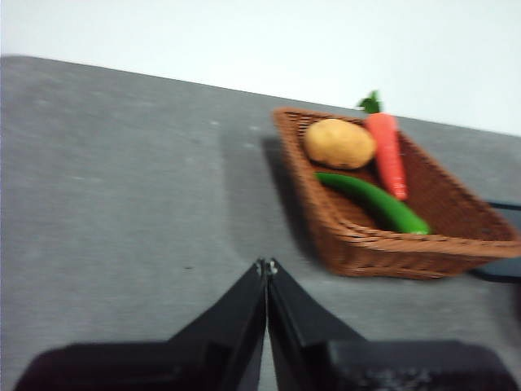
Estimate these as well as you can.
Query: Which side of centre, left or right, is the only one the part of the brown wicker basket near (456, 245) is present in?
Result: right
Query: If you read the photo like a line of English text, does the slim dark green pepper near (374, 204) come before or after the middle?
Result: after
Query: One statement says the slim dark green pepper near (374, 204) is right of the image centre; another says it is left. Which should be rejected, the first or the second?
Result: the second
